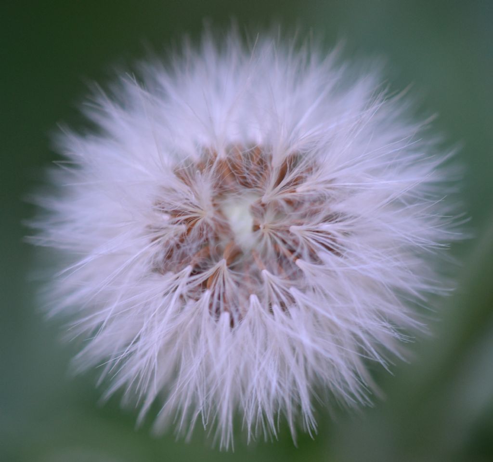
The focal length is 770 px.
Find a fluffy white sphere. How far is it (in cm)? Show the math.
Location: (245, 232)
Endpoints: (73, 330), (431, 140)
Size in the image = √((431 − 73)² + (330 − 140)²) = 405 px
Actual size ≈ 2.4 cm
Depth = focal length × actual size ÷ size in the image = 770 × 2.4 ÷ 405 = 4.6 cm
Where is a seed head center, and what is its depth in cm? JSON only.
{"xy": [240, 217], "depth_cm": 4.5}
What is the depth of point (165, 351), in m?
0.046
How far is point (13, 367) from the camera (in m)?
0.059
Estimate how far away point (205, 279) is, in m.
0.044
